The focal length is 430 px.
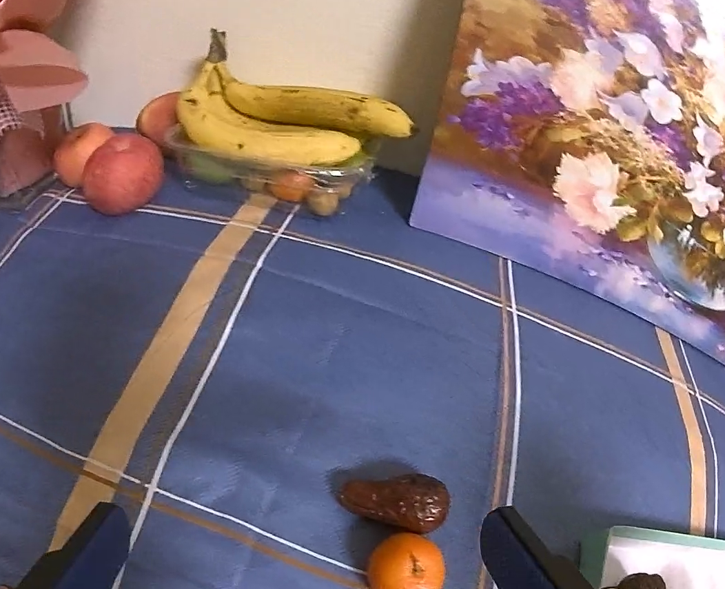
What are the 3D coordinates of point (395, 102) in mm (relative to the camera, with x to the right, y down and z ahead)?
(39, -199, 405)

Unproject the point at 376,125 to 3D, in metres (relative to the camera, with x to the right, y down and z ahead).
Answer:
(0.016, -0.147, 0.348)

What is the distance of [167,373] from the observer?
239 mm

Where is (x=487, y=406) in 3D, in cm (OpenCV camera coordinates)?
(8.6, 7.2, 27.0)

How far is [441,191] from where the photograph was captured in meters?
0.369

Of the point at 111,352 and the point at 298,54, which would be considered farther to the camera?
the point at 298,54

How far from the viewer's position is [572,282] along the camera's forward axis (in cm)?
38.8

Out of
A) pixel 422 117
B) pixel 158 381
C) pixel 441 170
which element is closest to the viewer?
pixel 158 381

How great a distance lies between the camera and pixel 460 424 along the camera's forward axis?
0.839 ft

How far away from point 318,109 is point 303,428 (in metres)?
0.269

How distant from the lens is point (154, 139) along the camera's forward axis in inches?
14.15

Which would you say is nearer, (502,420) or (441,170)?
(502,420)

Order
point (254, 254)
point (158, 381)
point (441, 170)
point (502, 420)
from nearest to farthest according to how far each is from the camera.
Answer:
point (158, 381), point (502, 420), point (254, 254), point (441, 170)

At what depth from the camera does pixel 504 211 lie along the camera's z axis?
367 mm

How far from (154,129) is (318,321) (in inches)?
10.35

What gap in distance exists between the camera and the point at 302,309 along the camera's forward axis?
294 mm

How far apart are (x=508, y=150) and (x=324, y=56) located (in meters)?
0.197

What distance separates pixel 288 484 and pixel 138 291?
0.180 meters

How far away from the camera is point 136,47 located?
1.220 feet

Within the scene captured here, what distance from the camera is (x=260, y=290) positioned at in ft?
0.981

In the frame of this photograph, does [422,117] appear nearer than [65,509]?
No

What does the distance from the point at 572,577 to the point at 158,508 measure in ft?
0.656

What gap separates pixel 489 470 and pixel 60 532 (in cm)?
25.7
